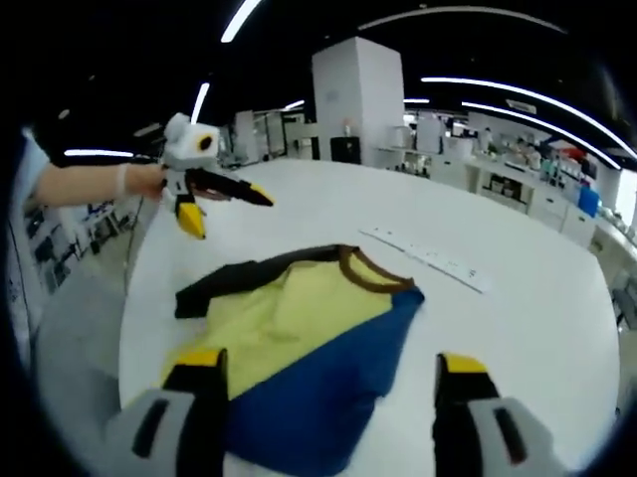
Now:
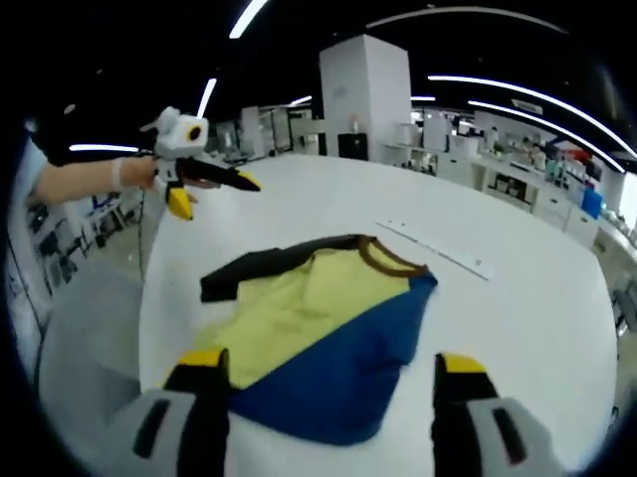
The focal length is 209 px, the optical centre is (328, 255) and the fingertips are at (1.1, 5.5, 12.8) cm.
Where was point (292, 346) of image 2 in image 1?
[258, 372]
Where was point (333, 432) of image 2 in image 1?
[304, 465]
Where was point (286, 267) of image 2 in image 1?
[260, 282]
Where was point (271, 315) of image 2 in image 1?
[238, 336]
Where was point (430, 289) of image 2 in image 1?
[416, 307]
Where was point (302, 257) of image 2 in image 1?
[277, 271]
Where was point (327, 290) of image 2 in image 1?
[301, 309]
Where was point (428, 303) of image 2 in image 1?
[412, 323]
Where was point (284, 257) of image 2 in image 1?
[259, 271]
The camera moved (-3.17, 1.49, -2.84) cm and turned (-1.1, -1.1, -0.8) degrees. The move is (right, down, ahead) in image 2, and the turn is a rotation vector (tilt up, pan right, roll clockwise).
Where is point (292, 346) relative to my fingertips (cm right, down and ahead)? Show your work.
Match in image 1: (258, 372)
Lens distortion: too large to triangulate
Depth by eye ≈ 23.5 cm
Right of the camera ≈ -4.4 cm
Down from the camera ≈ 11.1 cm
From the fingertips = (right, down, depth) - fingertips = (-4.4, 11.1, 23.5) - (1.1, 5.5, 12.8) = (-5.5, 5.6, 10.7) cm
Would closing now pinch that exact spot? no
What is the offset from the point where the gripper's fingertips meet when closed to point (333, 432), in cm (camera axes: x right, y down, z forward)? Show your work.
Match in image 1: (304, 465)
Lens distortion: too large to triangulate
Depth by eye ≈ 14.3 cm
Right of the camera ≈ 0.5 cm
Down from the camera ≈ 16.6 cm
From the fingertips = (right, down, depth) - fingertips = (0.5, 16.6, 14.3) - (1.1, 5.5, 12.8) = (-0.6, 11.1, 1.5) cm
Would closing now pinch that exact spot? no
